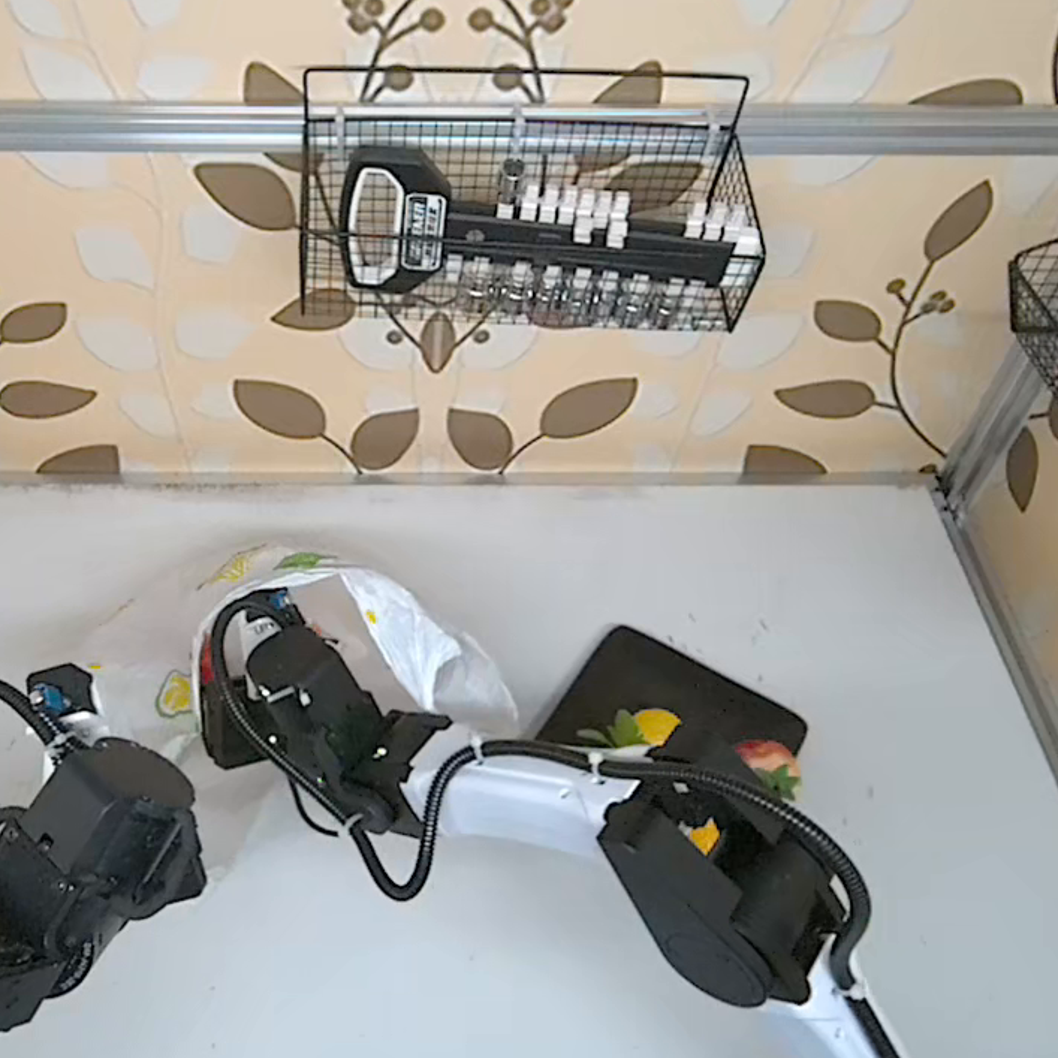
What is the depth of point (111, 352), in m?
1.142
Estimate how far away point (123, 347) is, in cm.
113.5
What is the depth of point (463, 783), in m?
0.693
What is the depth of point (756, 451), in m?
1.235
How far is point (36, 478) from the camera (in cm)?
125.7
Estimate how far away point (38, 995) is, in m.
0.491
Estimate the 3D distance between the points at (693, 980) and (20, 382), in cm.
90.1
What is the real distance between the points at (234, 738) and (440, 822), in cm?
22.2
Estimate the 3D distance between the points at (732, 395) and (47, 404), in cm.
74.1
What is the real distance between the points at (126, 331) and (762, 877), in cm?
81.8
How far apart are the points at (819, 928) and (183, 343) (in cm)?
81.2
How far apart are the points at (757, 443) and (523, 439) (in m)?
0.262
